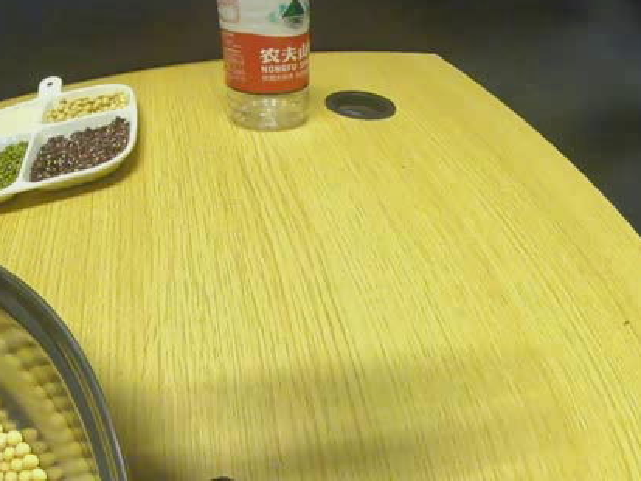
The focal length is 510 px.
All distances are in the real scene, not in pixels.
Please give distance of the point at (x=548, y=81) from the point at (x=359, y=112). Roughly 33.2 centimeters.
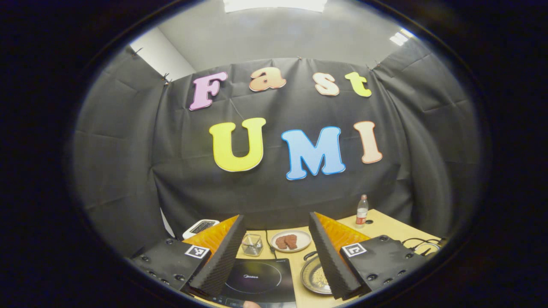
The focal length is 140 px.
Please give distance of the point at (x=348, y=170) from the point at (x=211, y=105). Roughly 98.9 centimeters.
